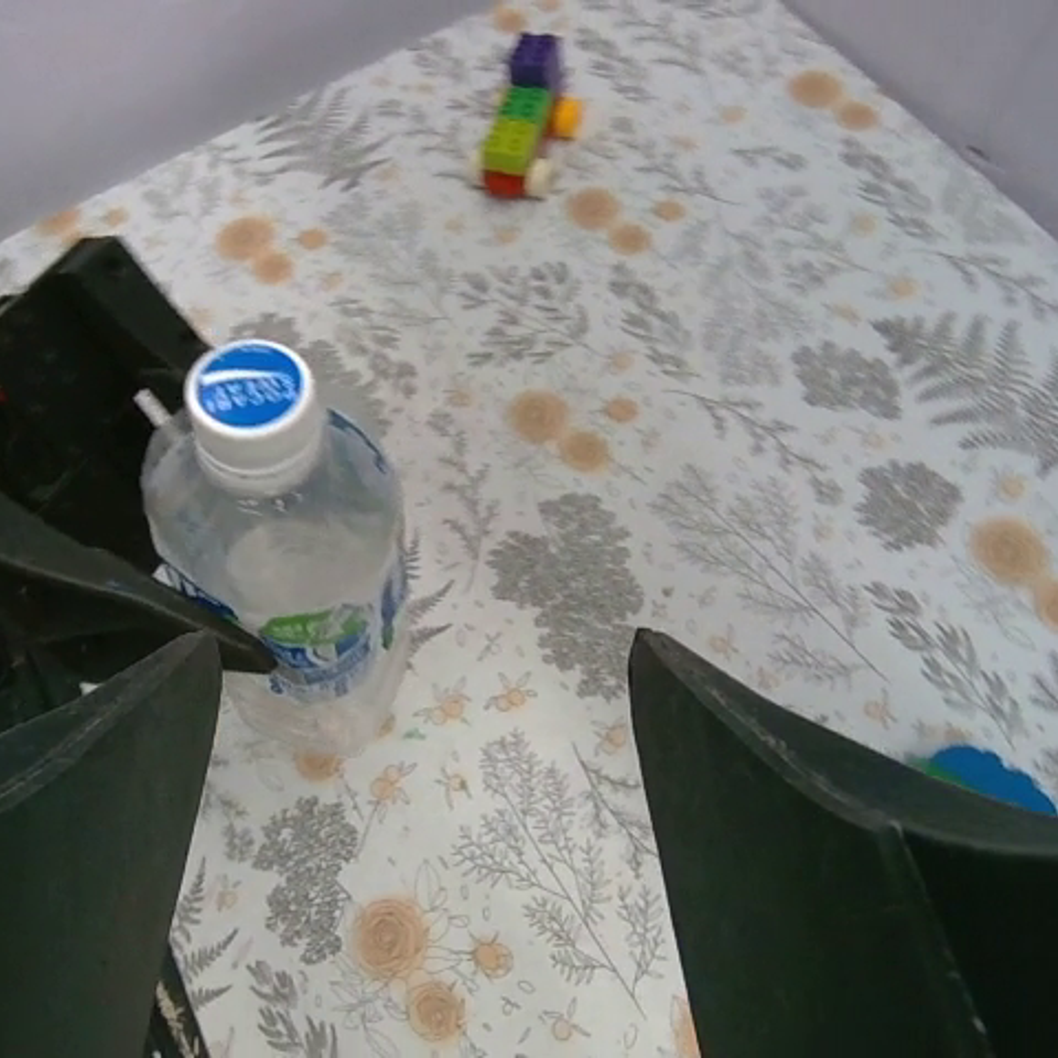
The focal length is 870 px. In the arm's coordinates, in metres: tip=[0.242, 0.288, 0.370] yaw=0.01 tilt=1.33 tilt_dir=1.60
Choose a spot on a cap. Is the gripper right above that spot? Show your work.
Cap: pixel (252, 402)
Spot straight below the gripper: (509, 863)
Offset right in the image ~ -0.040 m
Offset up in the image ~ 0.065 m
Image right, in the arm's axes = (cos(yaw), sin(yaw)) = (cos(0.01), sin(0.01)) = (1.000, 0.010)
Image up, in the arm's axes = (-sin(yaw), cos(yaw)) = (-0.010, 1.000)
Move = offset right * image right + offset up * image up = -0.040 * (1.000, 0.010) + 0.065 * (-0.010, 1.000) = (-0.041, 0.065) m
Goal = tip + move = (0.242, 0.288) + (-0.041, 0.065) = (0.201, 0.353) m
Distance to move = sqrt((-0.041)**2 + 0.065**2) = 0.077 m
Lined up (within 0.02 m)? 0.077 >= 0.02, so no
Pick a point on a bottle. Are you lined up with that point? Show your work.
Bottle: pixel (272, 501)
Spot straight below the gripper: (509, 863)
Offset right in the image ~ -0.041 m
Offset up in the image ~ 0.052 m
Image right, in the arm's axes = (cos(yaw), sin(yaw)) = (cos(0.01), sin(0.01)) = (1.000, 0.010)
Image up, in the arm's axes = (-sin(yaw), cos(yaw)) = (-0.010, 1.000)
Move = offset right * image right + offset up * image up = -0.041 * (1.000, 0.010) + 0.052 * (-0.010, 1.000) = (-0.042, 0.052) m
Goal = tip + move = (0.242, 0.288) + (-0.042, 0.052) = (0.200, 0.340) m
Distance to move = sqrt((-0.042)**2 + 0.052**2) = 0.067 m
Lined up (within 0.02 m)? 0.067 >= 0.02, so no
